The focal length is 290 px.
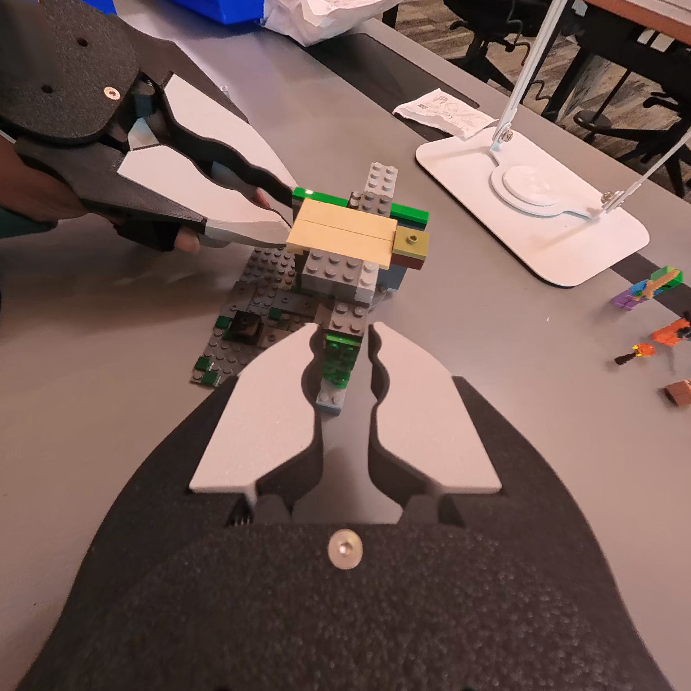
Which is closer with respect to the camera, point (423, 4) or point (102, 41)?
point (102, 41)

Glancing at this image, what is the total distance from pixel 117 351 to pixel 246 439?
170 millimetres

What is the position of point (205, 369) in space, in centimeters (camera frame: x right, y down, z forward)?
(-8.9, 1.5, 18.4)

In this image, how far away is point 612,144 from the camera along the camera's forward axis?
186.4cm

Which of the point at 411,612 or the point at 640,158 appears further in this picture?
the point at 640,158

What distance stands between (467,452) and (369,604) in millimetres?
39

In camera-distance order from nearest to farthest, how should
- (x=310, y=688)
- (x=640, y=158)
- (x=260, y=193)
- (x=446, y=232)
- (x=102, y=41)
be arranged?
(x=310, y=688), (x=102, y=41), (x=260, y=193), (x=446, y=232), (x=640, y=158)

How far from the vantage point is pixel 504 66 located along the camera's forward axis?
2.230 m

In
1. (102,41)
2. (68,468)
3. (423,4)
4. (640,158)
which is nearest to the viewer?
(102,41)

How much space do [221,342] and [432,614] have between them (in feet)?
0.613

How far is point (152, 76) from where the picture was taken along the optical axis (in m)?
0.146

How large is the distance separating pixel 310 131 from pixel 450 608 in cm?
40.6

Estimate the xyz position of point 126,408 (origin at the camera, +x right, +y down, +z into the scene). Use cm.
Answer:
(-13.1, 3.7, 17.3)

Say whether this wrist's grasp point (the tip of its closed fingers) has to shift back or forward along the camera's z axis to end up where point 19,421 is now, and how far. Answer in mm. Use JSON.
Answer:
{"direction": "forward", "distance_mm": 19}

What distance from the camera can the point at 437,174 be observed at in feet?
1.014

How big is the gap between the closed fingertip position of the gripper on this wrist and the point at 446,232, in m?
0.190

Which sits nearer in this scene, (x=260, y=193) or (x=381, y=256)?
(x=381, y=256)

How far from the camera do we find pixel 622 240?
0.292 m

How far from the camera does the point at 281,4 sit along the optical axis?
0.386 metres

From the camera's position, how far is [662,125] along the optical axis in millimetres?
2080

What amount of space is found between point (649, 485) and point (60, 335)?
0.391 meters

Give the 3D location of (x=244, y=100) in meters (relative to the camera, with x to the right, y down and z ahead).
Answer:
(-0.120, -0.292, 0.345)

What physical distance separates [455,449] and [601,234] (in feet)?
1.145

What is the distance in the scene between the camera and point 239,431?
75 mm

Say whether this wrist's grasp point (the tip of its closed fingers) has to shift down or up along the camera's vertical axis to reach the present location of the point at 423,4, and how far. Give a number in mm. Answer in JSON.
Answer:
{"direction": "up", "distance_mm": 3293}

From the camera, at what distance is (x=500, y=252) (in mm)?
271

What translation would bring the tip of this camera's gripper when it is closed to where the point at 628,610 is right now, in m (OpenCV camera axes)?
(0.149, 0.148, 0.009)
